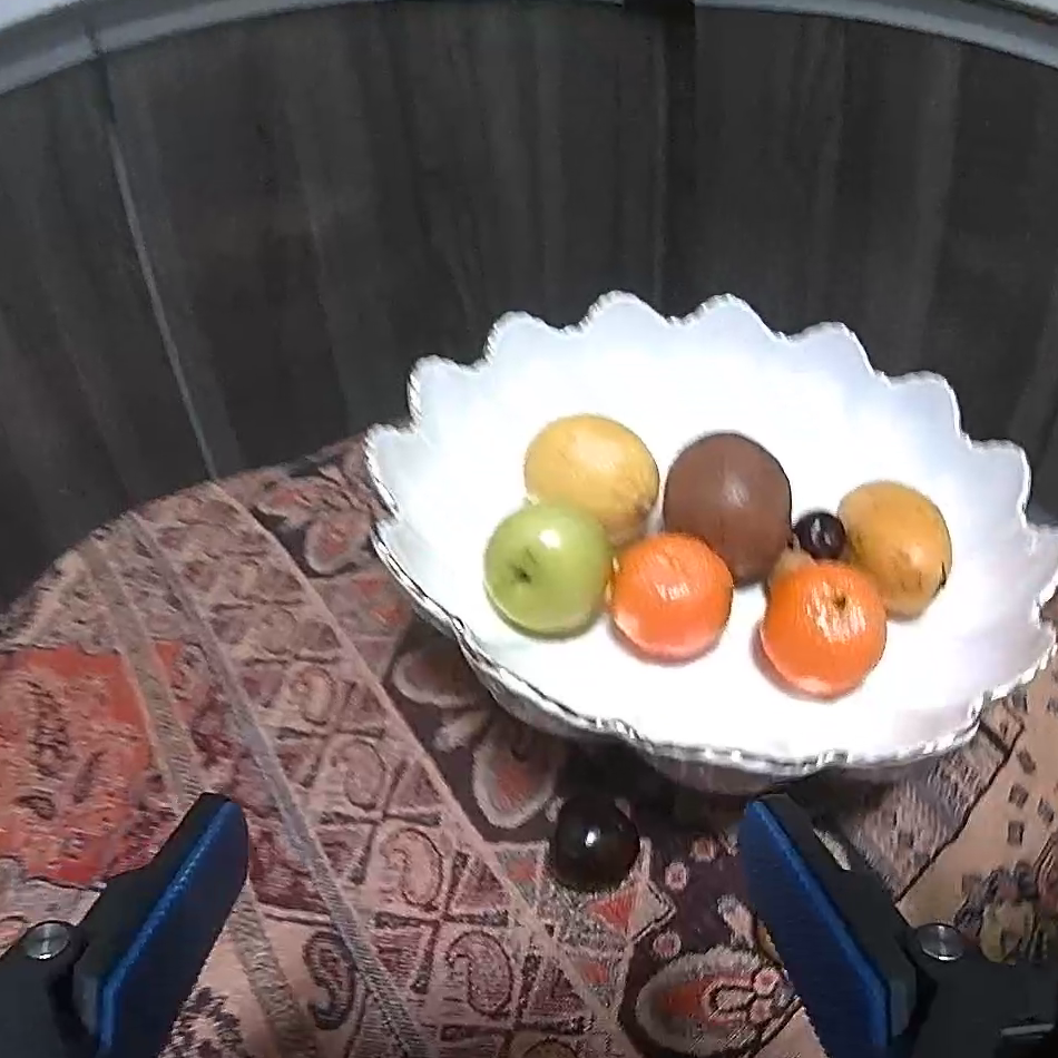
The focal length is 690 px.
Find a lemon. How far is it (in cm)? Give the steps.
Location: (591, 461)
Endpoints: (533, 437), (653, 505)
Span in pixels = √((653 − 533)² + (505 − 437)²) = 138 px
Real span ≈ 5.6 cm
Distance = focal length × real span ÷ span in pixels = 690 × 5.6 ÷ 138 = 28.0 cm
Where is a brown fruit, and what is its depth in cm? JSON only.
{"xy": [725, 506], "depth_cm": 25.2}
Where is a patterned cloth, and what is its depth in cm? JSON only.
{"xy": [277, 706], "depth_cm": 25.6}
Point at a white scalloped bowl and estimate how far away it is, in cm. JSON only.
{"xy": [723, 339], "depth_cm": 33.5}
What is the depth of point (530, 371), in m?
0.328
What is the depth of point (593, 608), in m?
0.251
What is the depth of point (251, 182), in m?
0.344
